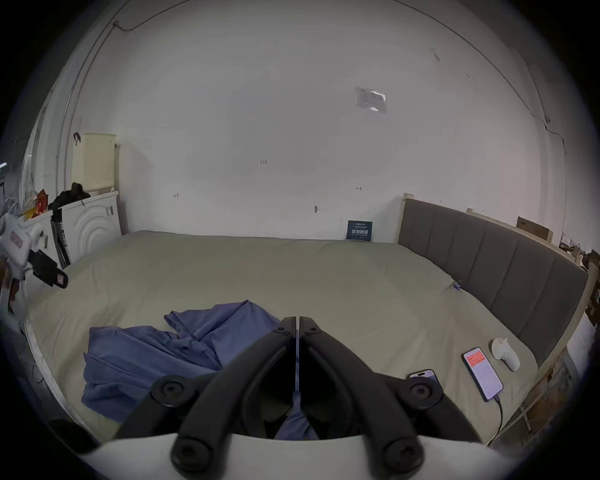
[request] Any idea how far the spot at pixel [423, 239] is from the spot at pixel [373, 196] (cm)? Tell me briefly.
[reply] Just about 43.3 cm.
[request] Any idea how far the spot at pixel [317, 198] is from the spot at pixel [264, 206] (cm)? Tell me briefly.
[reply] Just about 32.9 cm.
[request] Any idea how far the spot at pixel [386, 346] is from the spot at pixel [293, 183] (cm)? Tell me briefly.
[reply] Just about 94.6 cm.
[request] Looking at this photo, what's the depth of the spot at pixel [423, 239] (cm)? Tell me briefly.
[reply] Close to 79.9 cm.
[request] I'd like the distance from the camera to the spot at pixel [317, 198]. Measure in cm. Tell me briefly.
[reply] Roughly 107.0 cm.
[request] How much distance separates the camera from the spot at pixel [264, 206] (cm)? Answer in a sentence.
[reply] It's 106.9 cm away.
